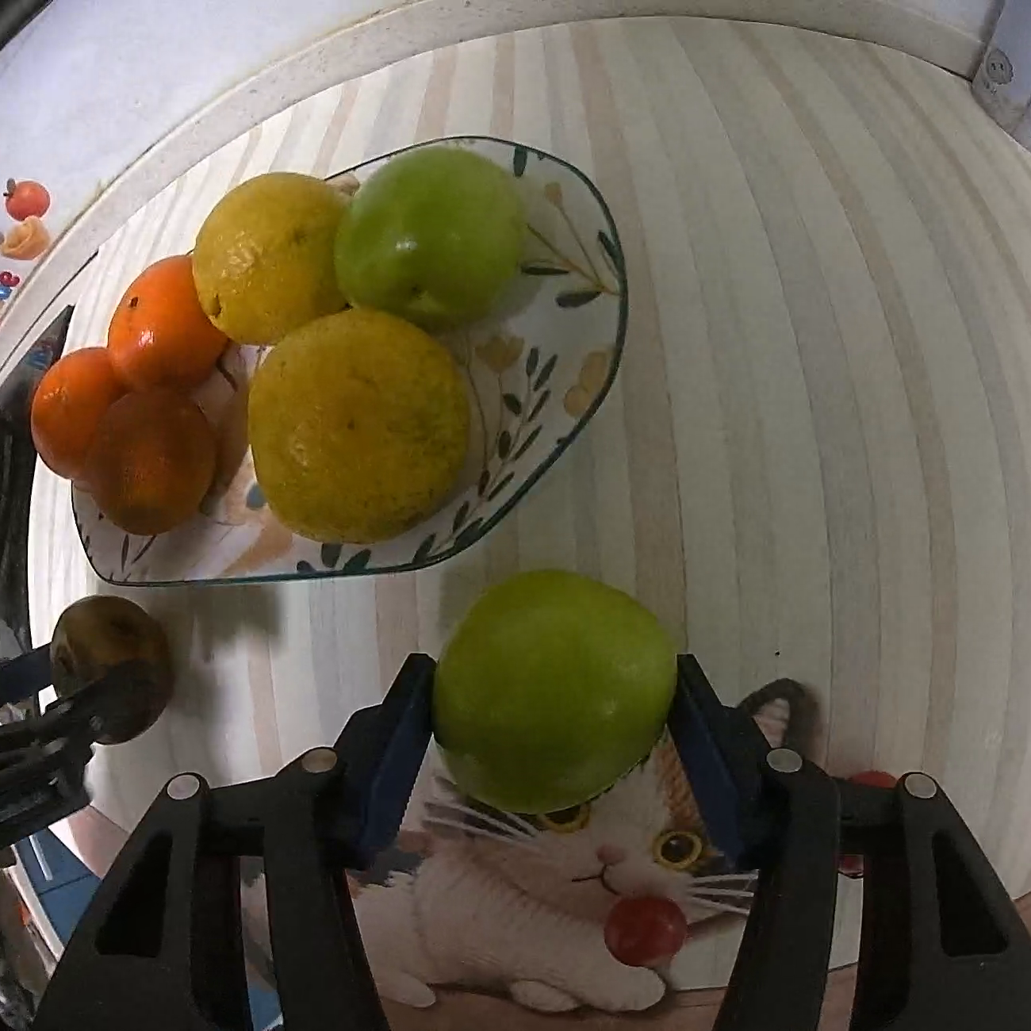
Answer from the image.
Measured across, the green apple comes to 52 millimetres.
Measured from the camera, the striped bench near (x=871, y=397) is 127 millimetres away.
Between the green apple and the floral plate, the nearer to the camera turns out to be the green apple.
